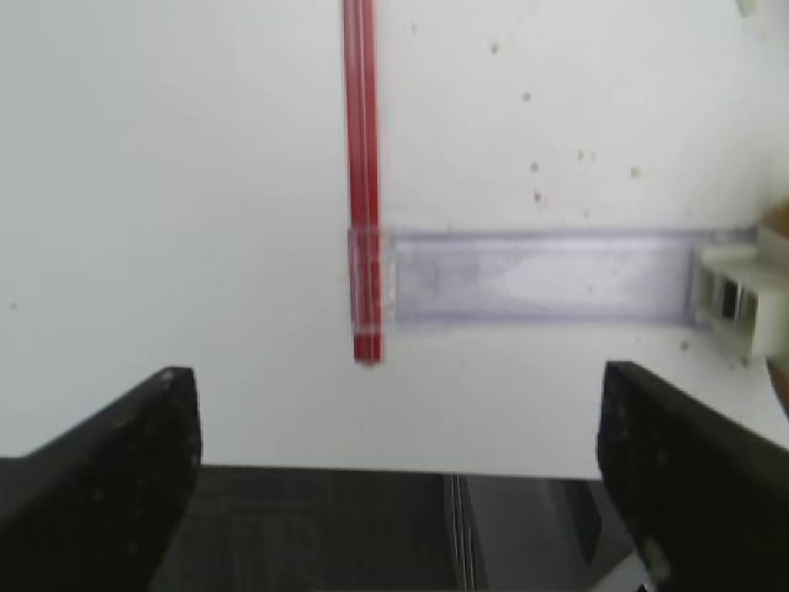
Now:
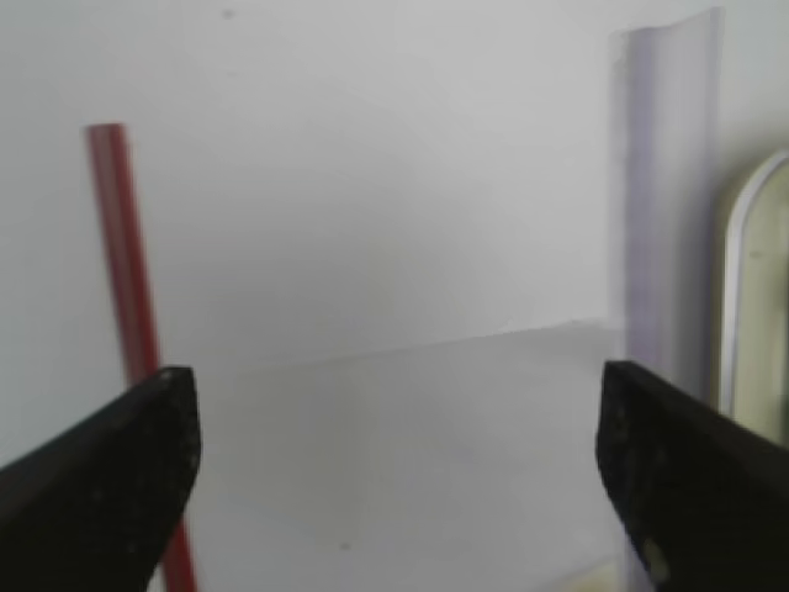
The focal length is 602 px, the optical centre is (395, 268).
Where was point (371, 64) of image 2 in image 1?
out of view
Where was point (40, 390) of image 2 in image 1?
out of view
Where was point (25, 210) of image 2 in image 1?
out of view
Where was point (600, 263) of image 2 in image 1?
out of view
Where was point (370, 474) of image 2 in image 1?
out of view
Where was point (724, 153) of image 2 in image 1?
out of view
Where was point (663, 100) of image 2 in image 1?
out of view
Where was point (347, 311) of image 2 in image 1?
out of view
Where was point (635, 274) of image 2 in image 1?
out of view
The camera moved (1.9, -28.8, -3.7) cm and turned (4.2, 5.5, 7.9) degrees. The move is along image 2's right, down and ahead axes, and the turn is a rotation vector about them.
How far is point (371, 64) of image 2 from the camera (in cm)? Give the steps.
In image 1: out of view, so can't triangulate
Depth ≈ 18.3 cm
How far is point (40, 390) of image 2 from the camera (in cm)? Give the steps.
In image 1: out of view, so can't triangulate
Depth ≈ 19.9 cm
